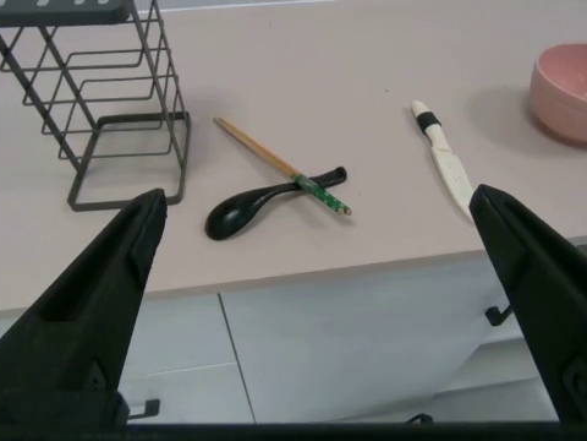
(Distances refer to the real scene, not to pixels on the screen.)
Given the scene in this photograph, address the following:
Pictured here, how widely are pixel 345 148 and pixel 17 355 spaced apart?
0.442 meters

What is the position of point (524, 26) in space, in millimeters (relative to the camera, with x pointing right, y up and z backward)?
(416, 350, -721)

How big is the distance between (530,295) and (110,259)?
0.335 feet

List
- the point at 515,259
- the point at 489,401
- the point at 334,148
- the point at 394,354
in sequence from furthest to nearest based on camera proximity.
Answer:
1. the point at 489,401
2. the point at 394,354
3. the point at 334,148
4. the point at 515,259

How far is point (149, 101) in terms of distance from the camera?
0.556 metres

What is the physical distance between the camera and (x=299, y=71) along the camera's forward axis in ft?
2.006

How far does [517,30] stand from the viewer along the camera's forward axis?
70.9 cm

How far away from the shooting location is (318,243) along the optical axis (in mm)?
386

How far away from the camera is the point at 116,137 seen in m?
0.504

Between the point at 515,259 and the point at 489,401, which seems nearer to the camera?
the point at 515,259

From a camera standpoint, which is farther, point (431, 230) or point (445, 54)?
point (445, 54)

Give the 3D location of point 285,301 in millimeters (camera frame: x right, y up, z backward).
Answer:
(-8, -85, -420)

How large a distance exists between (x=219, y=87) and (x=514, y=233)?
1.774ft

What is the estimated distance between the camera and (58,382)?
0.215 feet

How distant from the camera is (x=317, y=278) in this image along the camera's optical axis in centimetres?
37.0

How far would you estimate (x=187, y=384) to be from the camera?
1.940 feet

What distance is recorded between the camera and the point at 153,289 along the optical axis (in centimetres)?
35.4

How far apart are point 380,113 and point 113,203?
34.9cm

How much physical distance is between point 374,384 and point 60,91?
0.706 m

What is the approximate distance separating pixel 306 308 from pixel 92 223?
241 millimetres

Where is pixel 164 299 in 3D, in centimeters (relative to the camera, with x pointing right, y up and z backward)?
(-11.8, -7.2, -36.3)

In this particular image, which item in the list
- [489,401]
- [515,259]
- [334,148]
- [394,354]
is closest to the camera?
[515,259]
